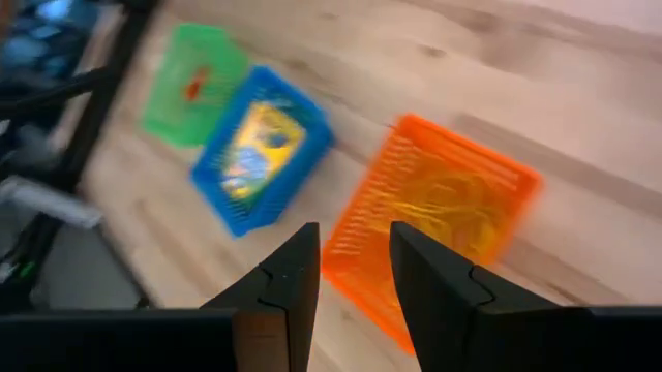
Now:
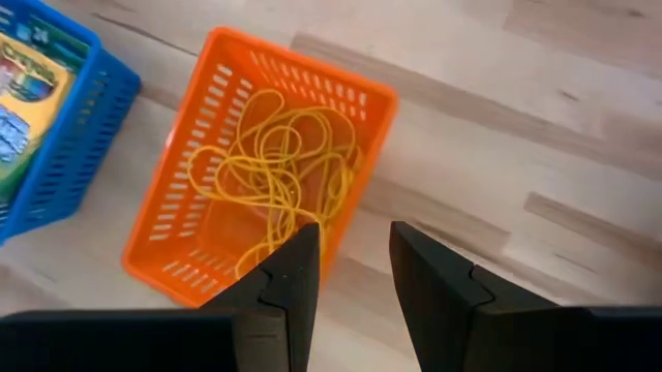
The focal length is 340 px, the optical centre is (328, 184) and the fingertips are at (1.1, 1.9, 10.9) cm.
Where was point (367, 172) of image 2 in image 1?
[508, 233]
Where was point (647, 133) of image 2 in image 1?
out of view
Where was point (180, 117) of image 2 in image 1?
[367, 170]
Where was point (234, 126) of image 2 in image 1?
[403, 180]
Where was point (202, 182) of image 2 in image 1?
[372, 217]
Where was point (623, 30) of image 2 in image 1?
out of view
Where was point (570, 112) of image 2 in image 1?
out of view
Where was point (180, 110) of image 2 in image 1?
[366, 164]
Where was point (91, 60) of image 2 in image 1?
[316, 126]
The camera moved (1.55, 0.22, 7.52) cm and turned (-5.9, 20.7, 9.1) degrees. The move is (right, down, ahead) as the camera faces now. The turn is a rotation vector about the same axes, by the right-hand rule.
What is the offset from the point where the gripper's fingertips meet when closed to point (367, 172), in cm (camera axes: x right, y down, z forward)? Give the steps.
Match in image 1: (508, 233)
Lens distortion: small
With the camera's turn undone = (508, 233) rotated by (5.9, -20.7, -9.1) degrees = (373, 177)
Parallax in x = 373 - 367 = 6 px, too small to triangulate
Depth by eye ≈ 17.9 cm
Right of the camera = (x - centre x) · depth / focal length = (367 - 328) · 17.9 / 340 = 2.1 cm
Down from the camera = (y - centre y) · depth / focal length = (172 - 184) · 17.9 / 340 = -0.6 cm
From the fingertips = (right, down, depth) - fingertips = (2.1, -0.6, 17.9) - (1.1, 1.9, 10.9) = (1.0, -2.5, 7.0) cm
Would the fingertips close on that exact spot? no
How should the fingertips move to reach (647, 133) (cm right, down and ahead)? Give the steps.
Match in image 1: out of view, so can't triangulate
Depth by eye ≈ 19.8 cm
Right of the camera ≈ 18.8 cm
Down from the camera ≈ -3.0 cm
From the fingertips = (right, down, depth) - fingertips = (18.8, -3.0, 19.8) - (1.1, 1.9, 10.9) = (17.7, -4.9, 8.9) cm
Would the fingertips close on that exact spot? no
